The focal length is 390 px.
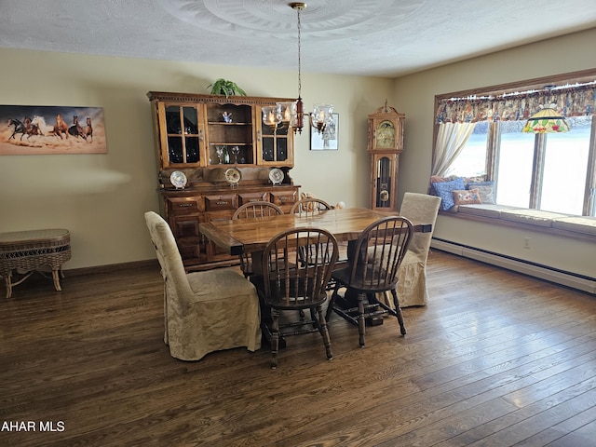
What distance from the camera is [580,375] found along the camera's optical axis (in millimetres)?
2416

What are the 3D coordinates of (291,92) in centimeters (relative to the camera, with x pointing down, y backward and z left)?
(-179, -536, 8)

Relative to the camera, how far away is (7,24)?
3232mm

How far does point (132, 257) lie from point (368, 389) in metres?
3.54

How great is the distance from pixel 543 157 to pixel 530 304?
205cm

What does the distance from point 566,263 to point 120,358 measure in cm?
418

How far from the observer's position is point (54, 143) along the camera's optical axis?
14.0ft

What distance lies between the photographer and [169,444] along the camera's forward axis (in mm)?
1894

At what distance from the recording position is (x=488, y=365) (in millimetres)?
2535

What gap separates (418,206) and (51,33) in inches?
142

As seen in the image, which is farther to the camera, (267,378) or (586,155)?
(586,155)

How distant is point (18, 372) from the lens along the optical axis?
253 cm

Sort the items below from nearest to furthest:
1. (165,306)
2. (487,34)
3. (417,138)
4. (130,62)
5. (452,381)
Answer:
(452,381), (165,306), (487,34), (130,62), (417,138)

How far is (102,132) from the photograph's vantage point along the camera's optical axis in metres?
4.46

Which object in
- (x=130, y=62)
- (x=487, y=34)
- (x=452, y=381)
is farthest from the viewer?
(x=130, y=62)

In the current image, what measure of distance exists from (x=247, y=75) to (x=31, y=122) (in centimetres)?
250

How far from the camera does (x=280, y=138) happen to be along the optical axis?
505 centimetres

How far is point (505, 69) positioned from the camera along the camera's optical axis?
4.41 metres

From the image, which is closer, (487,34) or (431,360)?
(431,360)

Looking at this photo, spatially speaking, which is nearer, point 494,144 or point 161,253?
point 161,253

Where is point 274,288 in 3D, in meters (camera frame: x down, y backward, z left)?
(0.43, -2.61, 0.16)

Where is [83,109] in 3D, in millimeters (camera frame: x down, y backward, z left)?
(-1265, -4352, 2381)

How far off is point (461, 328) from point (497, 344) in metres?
0.30
